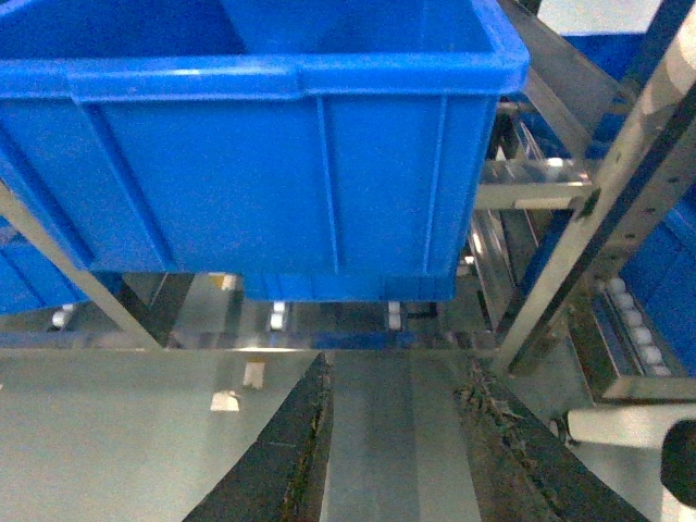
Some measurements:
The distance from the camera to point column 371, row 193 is 11.1 inches.
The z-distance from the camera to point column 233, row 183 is 11.0 inches.
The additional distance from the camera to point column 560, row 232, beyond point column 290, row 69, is 13.4 inches.
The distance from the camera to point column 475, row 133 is 9.9 inches.
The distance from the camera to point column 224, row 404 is 39.6 inches.
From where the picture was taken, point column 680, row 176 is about 19.5 inches away.
